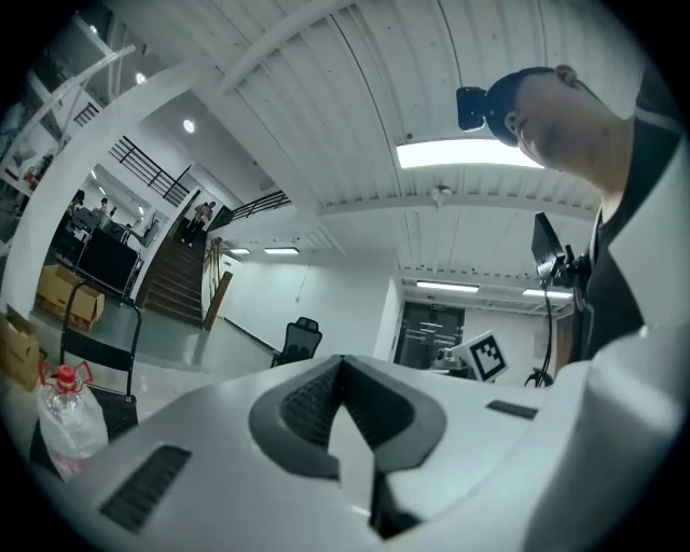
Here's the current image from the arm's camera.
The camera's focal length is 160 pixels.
Q1. What distance separates the spot at pixel [276, 217] from the camera?
A1. 310 centimetres

Q2. Which is closer to the camera if you compare the spot at pixel [221, 286] and the spot at pixel [254, 229]?
A2. the spot at pixel [221, 286]

Q3. What's the camera's distance to the spot at pixel [440, 299]?
A3. 405 centimetres

Q4. How far into the scene is the spot at pixel [244, 250], counting from the camera?
A4. 463 centimetres

Q5. For this image, determine the depth of the spot at pixel [328, 316].
A5. 309 centimetres

Q6. Estimate the distance between the camera and the spot at pixel [370, 286].
A6. 300 centimetres

